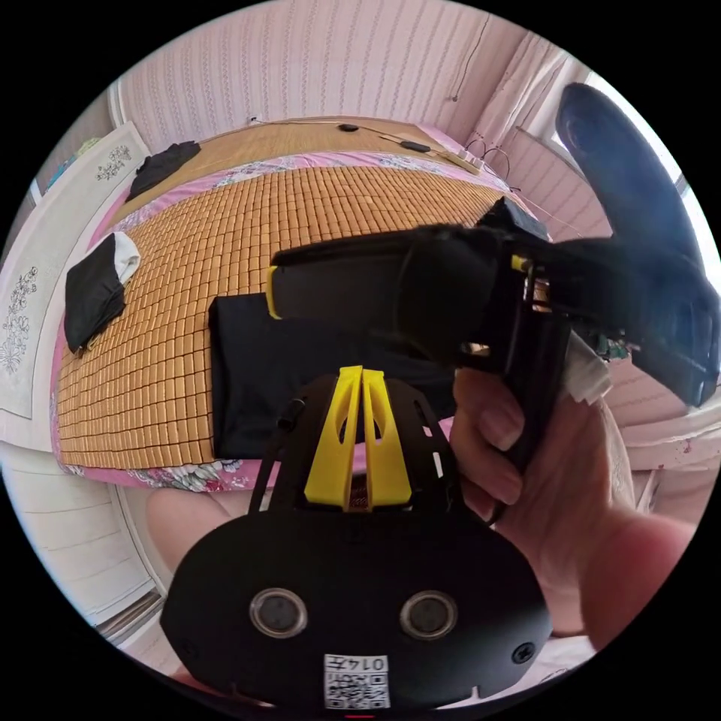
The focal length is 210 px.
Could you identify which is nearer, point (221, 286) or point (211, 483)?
point (211, 483)

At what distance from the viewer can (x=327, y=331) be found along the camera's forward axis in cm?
36.4

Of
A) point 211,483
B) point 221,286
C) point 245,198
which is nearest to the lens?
point 211,483

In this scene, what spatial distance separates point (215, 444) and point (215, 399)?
0.076 m

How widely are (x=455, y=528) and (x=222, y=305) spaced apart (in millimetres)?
414

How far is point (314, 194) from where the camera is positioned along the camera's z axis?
0.478m

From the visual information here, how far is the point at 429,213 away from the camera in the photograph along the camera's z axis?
0.516 metres

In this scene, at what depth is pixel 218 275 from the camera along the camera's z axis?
14.71 inches

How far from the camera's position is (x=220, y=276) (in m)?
0.373

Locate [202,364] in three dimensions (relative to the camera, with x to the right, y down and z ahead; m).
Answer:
(-0.291, -0.005, 0.318)

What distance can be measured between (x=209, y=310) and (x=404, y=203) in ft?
1.955

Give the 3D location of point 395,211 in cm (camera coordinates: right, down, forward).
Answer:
(9.1, -43.6, 49.3)

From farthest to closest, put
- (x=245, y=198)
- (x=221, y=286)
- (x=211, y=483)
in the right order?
(x=245, y=198) > (x=221, y=286) > (x=211, y=483)

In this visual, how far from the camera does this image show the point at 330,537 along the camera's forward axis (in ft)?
0.145

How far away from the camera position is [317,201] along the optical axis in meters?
0.468

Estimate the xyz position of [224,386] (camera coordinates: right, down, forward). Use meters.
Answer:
(-0.229, 0.031, 0.306)

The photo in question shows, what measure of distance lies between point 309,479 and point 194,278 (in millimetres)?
524

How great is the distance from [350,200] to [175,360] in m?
0.587

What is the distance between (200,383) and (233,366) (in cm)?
8.1

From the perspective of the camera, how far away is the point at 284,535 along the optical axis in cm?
4.3

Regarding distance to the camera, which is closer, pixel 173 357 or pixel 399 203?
pixel 173 357

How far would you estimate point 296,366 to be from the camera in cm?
34.1
